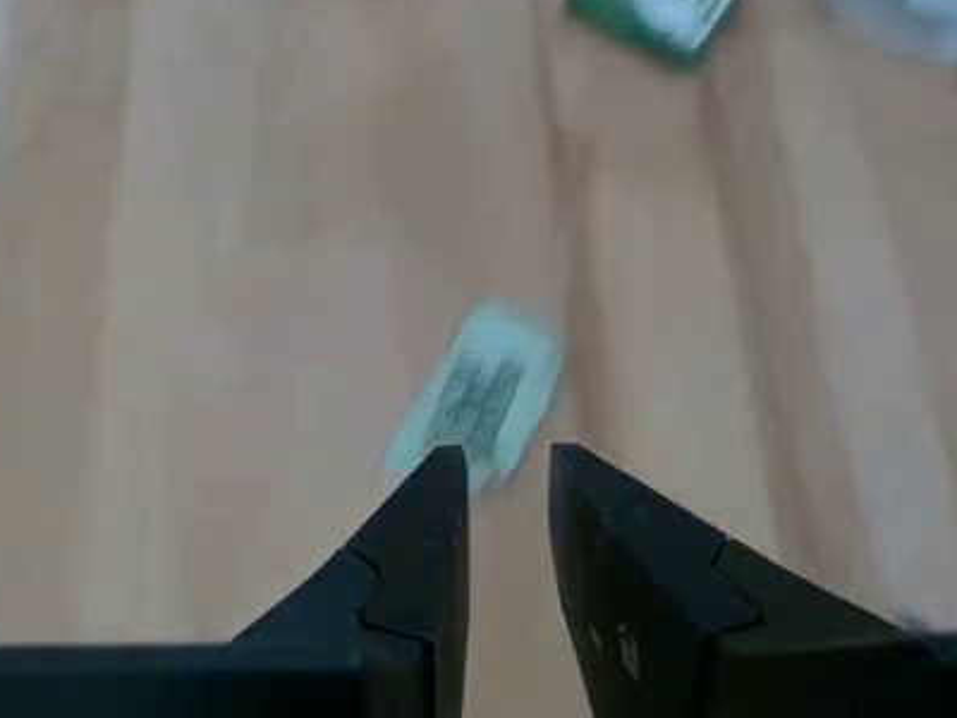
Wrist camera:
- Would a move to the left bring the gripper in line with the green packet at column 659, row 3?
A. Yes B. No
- B
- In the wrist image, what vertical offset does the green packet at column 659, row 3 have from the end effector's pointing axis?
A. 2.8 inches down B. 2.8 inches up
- B
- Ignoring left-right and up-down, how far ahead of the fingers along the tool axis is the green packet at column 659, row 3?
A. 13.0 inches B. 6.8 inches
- B
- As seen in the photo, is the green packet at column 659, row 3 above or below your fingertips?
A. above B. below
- A
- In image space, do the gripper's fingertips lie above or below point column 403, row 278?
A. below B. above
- A
